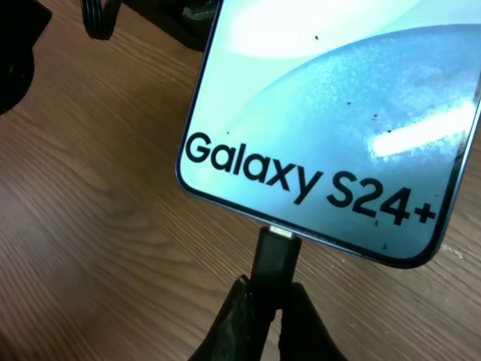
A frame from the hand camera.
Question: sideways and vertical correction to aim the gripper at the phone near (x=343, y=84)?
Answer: Approximately 16 millimetres to the right and 59 millimetres up.

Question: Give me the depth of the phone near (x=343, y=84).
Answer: Approximately 82 millimetres.

